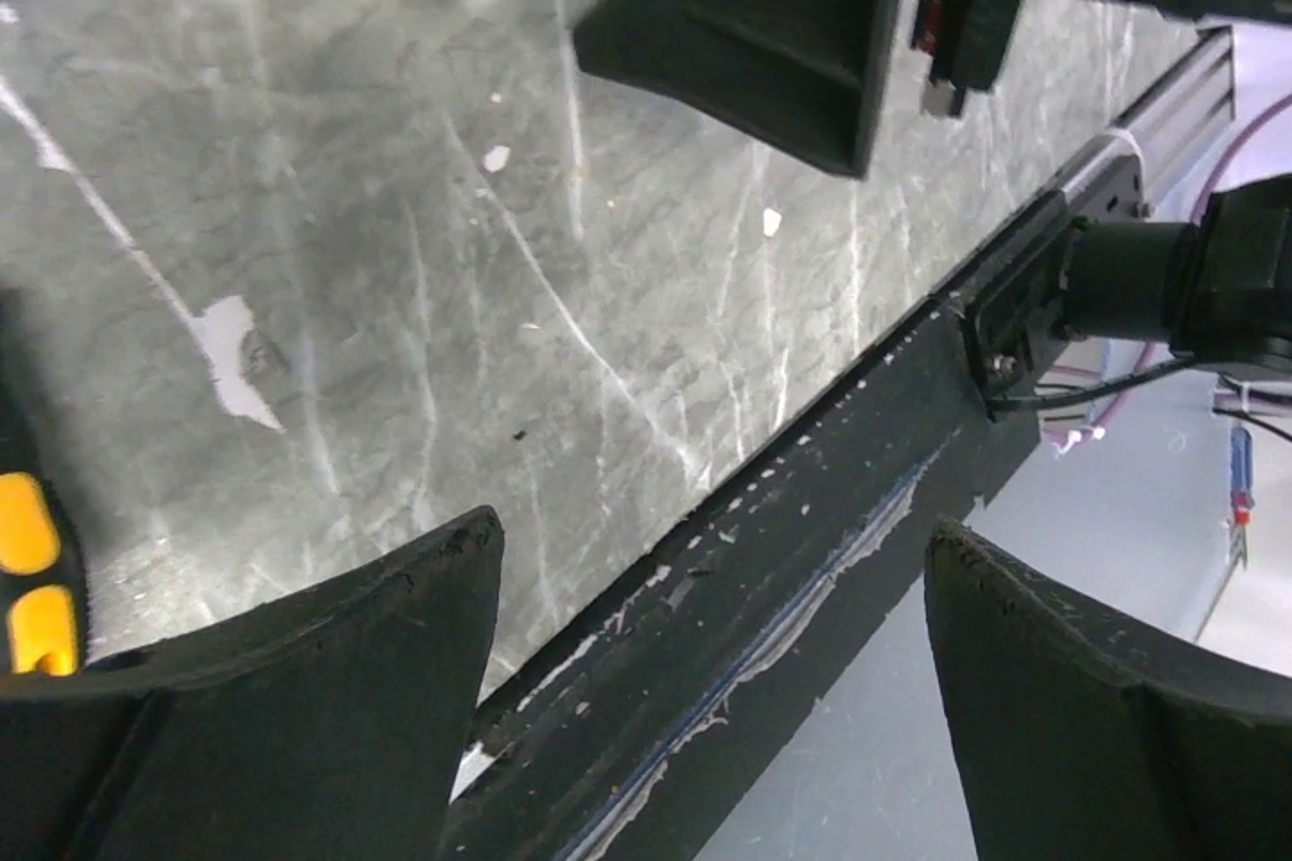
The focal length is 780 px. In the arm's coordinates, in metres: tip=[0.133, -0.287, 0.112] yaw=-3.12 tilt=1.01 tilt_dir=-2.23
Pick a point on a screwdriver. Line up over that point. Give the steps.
Screwdriver: pixel (34, 592)
Going straight down, the gripper lands at: (471, 451)
Offset right in the image ≈ -0.095 m
Offset up in the image ≈ -0.012 m
Image right, in the arm's axes = (cos(yaw), sin(yaw)) = (cos(-3.12), sin(-3.12)) = (-1.000, -0.022)
Image up, in the arm's axes = (-sin(yaw), cos(yaw)) = (0.022, -1.000)
Move = offset right × image right + offset up × image up = -0.095 × (-1.000, -0.022) + (-0.012) × (0.022, -1.000) = (0.095, 0.014) m
Goal = tip + move = (0.133, -0.287) + (0.095, 0.014) = (0.228, -0.273) m
Length of the move = √(0.095² + 0.014²) = 0.096 m
Lined up already (within 0.02 m)? 0.096 ≥ 0.02, so no
